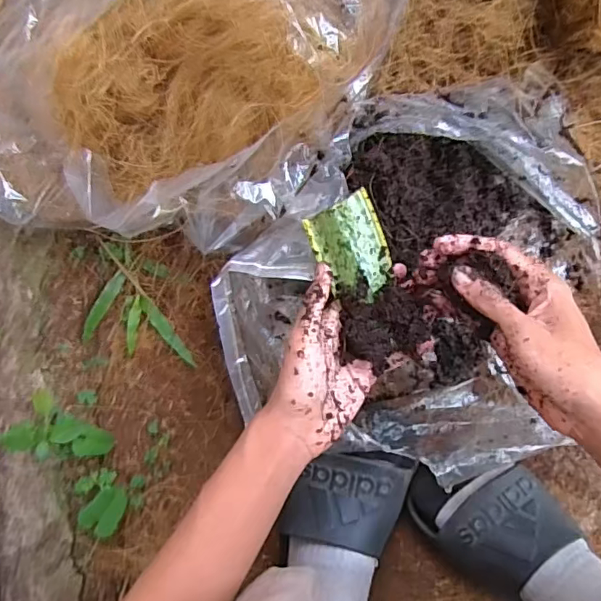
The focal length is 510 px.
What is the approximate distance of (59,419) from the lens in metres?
0.523

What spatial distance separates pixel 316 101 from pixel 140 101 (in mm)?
137

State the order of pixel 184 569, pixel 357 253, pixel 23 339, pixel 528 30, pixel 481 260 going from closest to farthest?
pixel 184 569 < pixel 481 260 < pixel 357 253 < pixel 528 30 < pixel 23 339

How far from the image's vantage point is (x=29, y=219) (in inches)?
17.33

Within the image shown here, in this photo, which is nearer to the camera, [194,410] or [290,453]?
[290,453]

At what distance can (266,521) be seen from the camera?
1.236ft

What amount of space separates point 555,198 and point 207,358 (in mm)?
368

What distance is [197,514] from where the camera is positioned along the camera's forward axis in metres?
0.357

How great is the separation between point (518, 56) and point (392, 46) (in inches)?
4.46

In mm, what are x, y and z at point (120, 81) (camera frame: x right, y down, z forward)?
(-129, -157, 382)

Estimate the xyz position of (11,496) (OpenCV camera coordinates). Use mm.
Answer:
(-287, 197, 516)

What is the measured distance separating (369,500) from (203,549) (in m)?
0.179

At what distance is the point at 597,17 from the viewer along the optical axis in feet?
1.358

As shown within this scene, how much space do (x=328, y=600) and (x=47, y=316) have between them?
0.383m

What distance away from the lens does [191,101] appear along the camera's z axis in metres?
0.393

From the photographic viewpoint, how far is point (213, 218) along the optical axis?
1.504 ft

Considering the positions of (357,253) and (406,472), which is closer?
(357,253)

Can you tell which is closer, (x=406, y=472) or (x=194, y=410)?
(x=406, y=472)

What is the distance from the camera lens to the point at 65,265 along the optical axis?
0.530 meters

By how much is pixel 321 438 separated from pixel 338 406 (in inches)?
1.26

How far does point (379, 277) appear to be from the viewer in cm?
42.4

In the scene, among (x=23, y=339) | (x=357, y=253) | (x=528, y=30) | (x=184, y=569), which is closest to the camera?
(x=184, y=569)

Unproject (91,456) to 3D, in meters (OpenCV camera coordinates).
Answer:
(-0.217, 0.164, 0.536)
